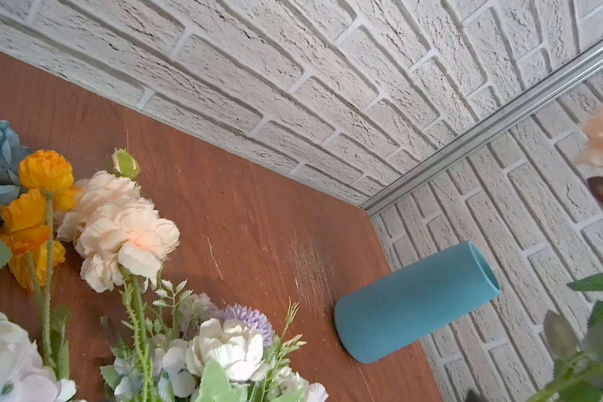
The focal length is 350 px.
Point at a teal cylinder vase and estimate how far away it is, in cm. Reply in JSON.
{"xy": [400, 308], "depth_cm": 46.1}
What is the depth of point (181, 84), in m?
0.467
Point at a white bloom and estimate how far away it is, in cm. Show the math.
Location: (228, 342)
Edge pixels: (191, 344), (262, 355)
Apparent size = √((262 - 191)² + (355 - 344)²) = 72 px
Real size ≈ 5.2 cm
Distance from the camera = focal length × real size / apparent size = 350 × 5.2 / 72 = 25.3 cm
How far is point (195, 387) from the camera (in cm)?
27.1
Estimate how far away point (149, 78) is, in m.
0.446
